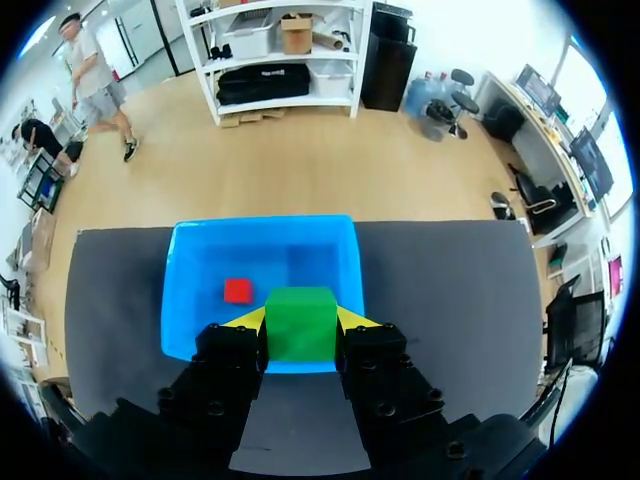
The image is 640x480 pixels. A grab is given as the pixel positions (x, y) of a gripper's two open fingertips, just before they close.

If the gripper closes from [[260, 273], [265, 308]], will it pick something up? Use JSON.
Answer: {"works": false, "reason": "slips"}

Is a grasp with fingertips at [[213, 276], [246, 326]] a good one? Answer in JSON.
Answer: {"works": false, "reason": "slips"}

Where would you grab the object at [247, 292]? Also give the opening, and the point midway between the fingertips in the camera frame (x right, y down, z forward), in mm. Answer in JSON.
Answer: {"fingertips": [[227, 266], [258, 319]], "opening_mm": 83, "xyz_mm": [-88, 79, 265]}

